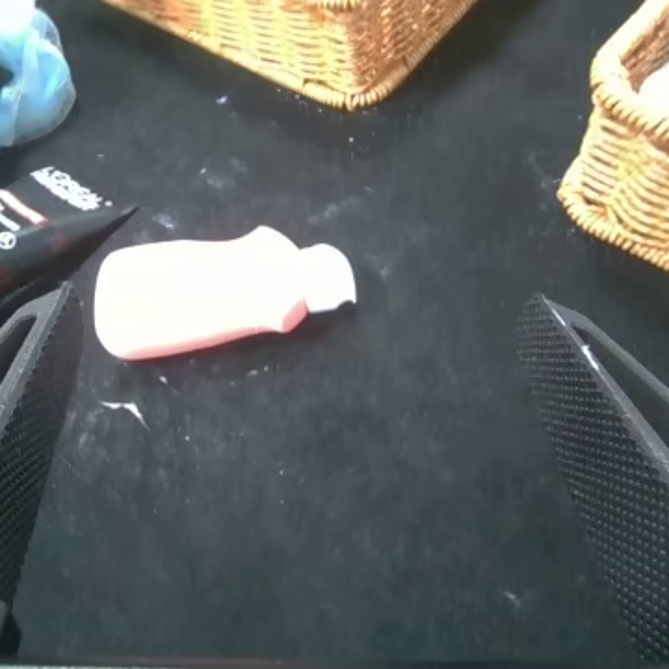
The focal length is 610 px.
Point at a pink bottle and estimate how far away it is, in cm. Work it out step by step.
Location: (212, 296)
Endpoints: (94, 309), (352, 269)
Size in the image = √((352 − 94)² + (309 − 269)²) = 261 px
True size ≈ 11.9 cm
Distance = focal length × true size ÷ size in the image = 610 × 11.9 ÷ 261 = 27.8 cm
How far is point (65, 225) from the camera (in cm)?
32.0
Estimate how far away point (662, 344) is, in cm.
23.0
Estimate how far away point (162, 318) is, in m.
0.266
